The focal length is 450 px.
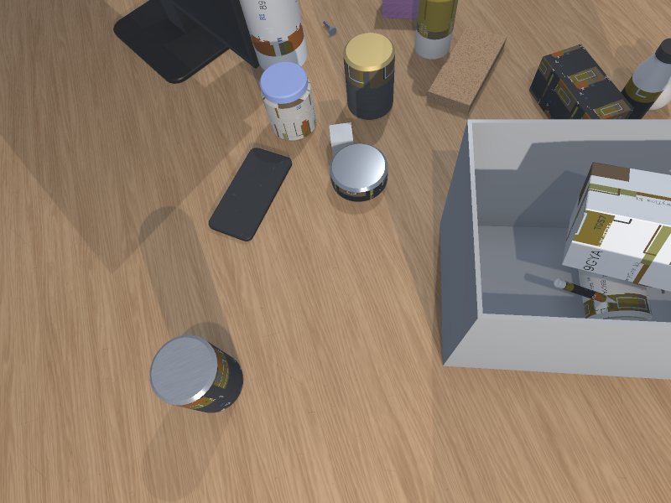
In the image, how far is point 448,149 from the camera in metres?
0.69

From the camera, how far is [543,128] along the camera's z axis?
0.44 meters

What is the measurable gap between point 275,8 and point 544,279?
21.44 inches

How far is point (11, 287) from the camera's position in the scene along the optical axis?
2.168 ft

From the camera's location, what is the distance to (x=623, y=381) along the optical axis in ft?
1.76

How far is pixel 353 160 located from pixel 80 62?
0.58m

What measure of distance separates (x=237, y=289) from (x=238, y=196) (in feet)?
0.48

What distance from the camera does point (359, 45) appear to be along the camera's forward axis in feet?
2.12

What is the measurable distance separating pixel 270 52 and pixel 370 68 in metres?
0.21

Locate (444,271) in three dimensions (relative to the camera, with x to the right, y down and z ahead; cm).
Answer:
(13.9, 2.5, 57.1)

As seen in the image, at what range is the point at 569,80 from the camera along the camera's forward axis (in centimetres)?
63.7

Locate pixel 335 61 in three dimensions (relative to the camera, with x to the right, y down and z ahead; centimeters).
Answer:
(-0.1, -33.1, 78.5)

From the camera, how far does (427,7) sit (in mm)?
686

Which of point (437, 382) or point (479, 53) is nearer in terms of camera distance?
point (437, 382)

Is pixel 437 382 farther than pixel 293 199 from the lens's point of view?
No

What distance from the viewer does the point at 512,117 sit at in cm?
70.4

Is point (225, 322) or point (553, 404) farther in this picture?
point (225, 322)
